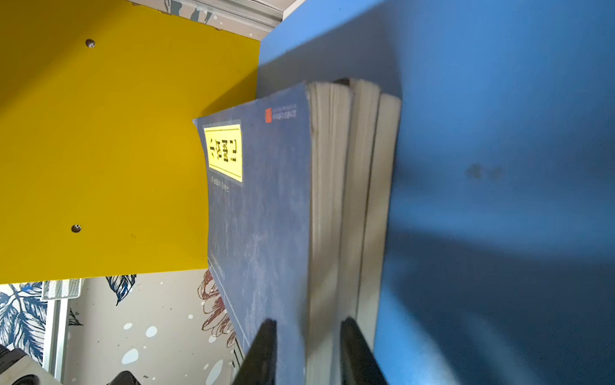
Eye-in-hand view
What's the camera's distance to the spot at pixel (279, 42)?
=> about 0.215 m
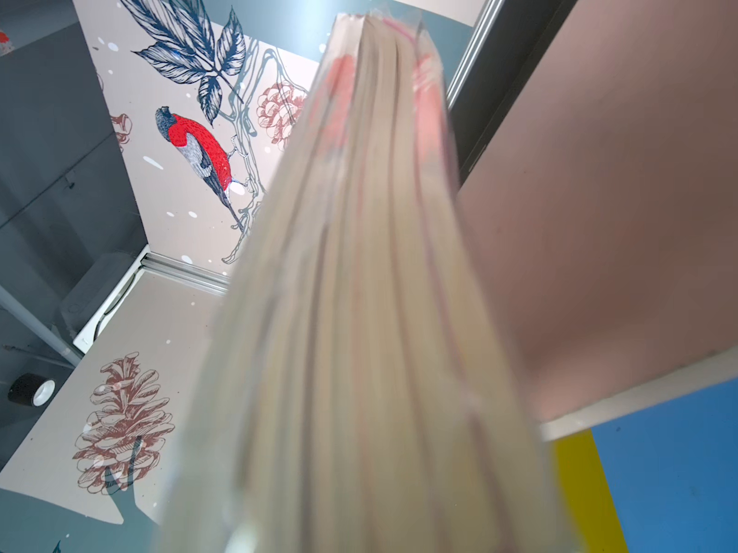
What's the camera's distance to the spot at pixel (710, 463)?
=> about 0.289 m
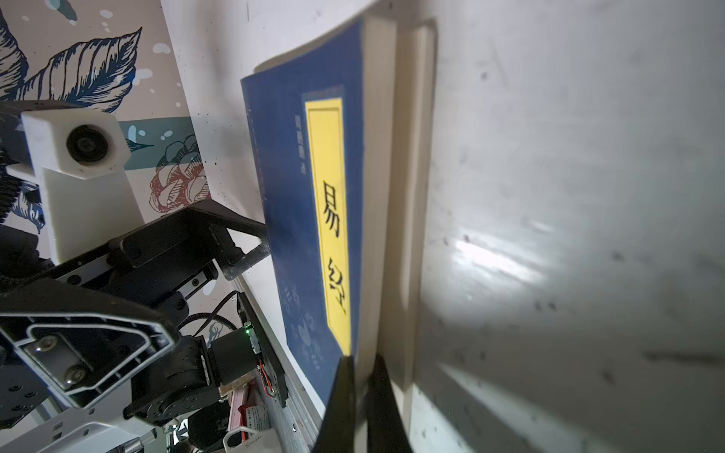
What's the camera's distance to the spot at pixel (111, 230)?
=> about 0.175 m
